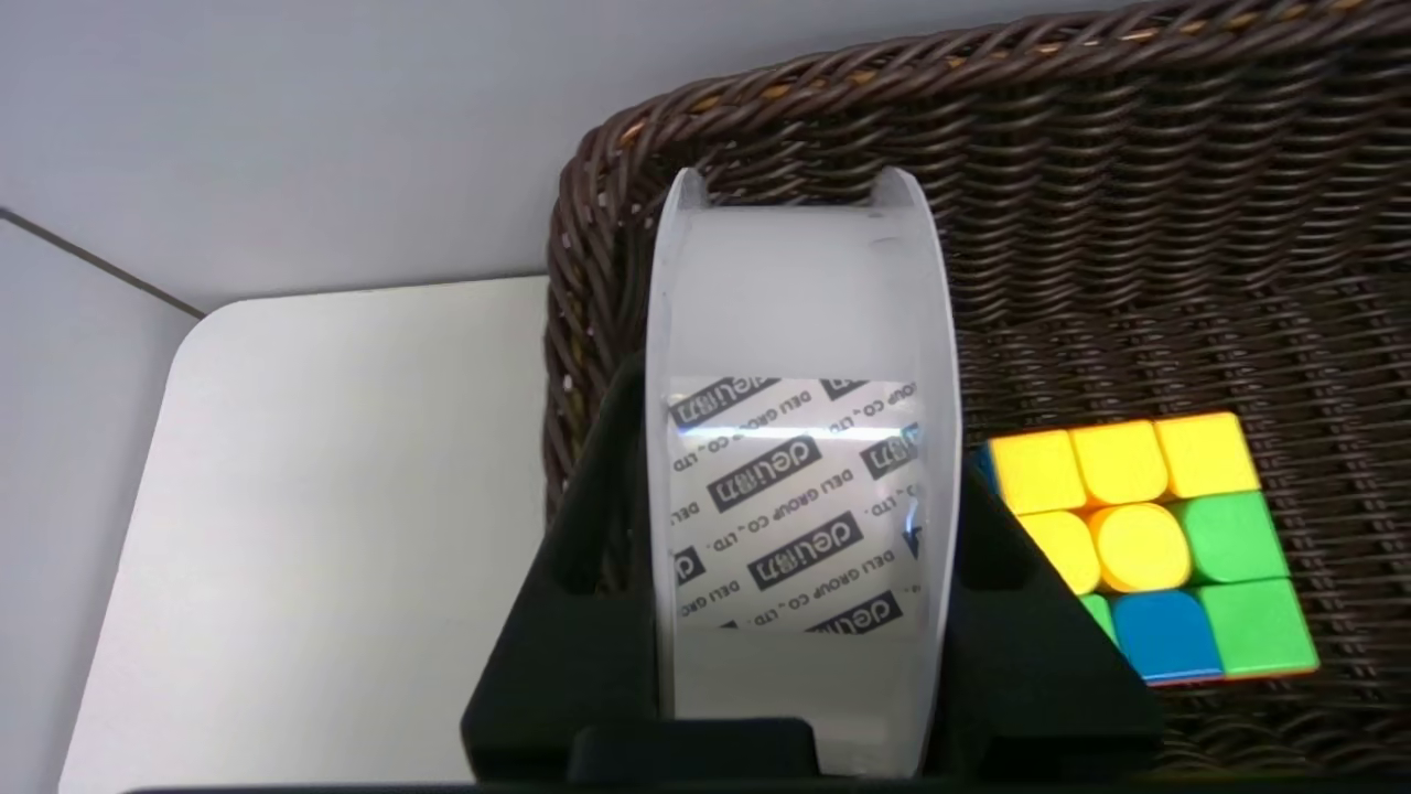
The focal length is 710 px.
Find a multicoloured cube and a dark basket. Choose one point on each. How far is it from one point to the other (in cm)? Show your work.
Multicoloured cube: pixel (1133, 497), depth ~ 15.4 cm
Dark basket: pixel (1153, 150), depth ~ 17.9 cm
Gap in the image plane ~ 8.7 cm
Depth gap = 17.9 - 15.4 = 2.5 cm
Straight-line distance = sqrt(gap in the image plane**2 + depth gap**2) = sqrt(8.7**2 + 2.5**2) = 9.1 cm
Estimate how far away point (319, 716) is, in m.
0.245
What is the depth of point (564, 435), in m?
0.146
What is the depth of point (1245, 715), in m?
0.190
